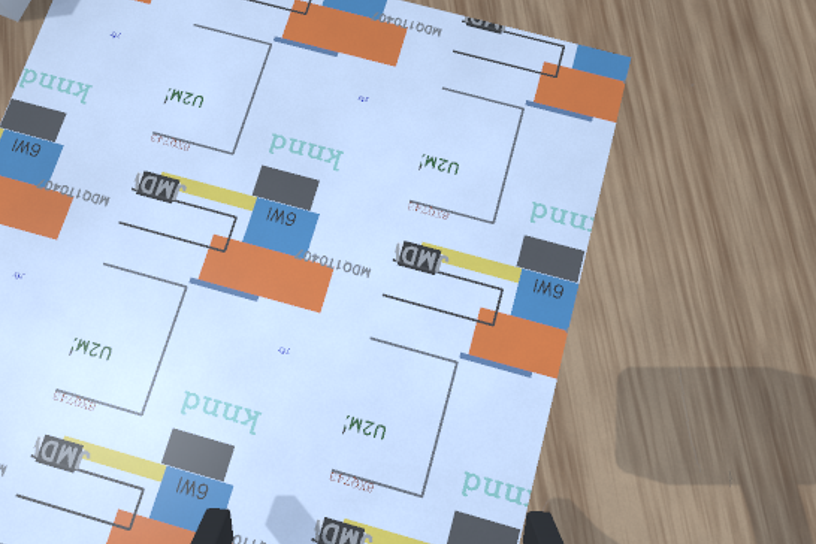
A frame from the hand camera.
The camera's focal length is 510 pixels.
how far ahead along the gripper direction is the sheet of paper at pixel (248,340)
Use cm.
4.7cm
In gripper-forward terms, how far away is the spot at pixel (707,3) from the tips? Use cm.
11.2cm
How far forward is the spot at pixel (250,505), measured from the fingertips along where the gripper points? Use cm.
2.0cm
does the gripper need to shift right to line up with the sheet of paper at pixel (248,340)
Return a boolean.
False
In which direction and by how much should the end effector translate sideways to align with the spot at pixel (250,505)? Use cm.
Left by 4.1cm
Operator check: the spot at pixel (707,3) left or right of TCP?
Right
